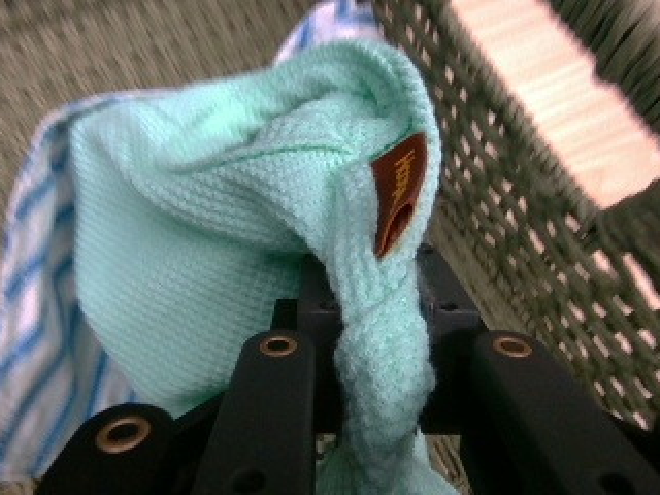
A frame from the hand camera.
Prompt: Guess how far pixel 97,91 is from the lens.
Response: 7.9 in

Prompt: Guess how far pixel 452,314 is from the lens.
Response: 3.1 in

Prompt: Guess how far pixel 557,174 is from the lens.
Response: 5.2 in

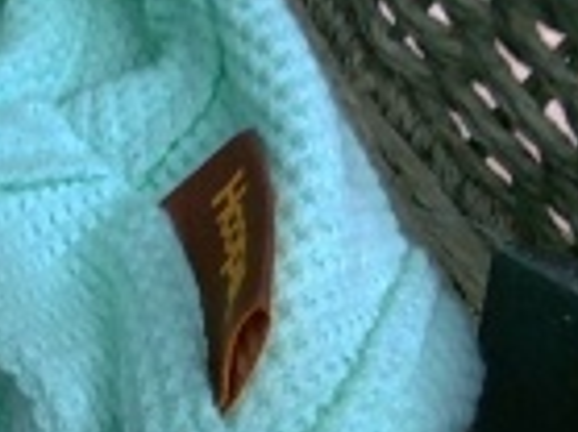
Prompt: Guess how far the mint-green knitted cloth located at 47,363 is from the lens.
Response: 3.1 in

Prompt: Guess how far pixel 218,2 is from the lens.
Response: 3.8 in

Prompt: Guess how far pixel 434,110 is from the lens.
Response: 6.6 in

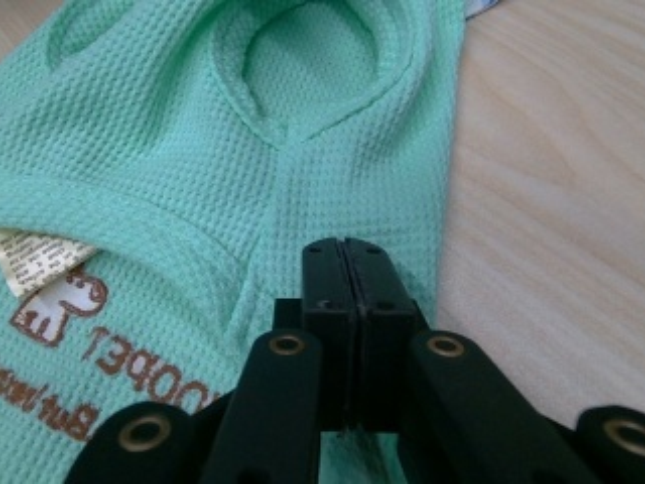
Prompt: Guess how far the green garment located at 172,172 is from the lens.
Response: 4.2 in

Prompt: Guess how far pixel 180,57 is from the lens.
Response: 4.8 in

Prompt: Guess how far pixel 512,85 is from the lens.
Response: 5.5 in

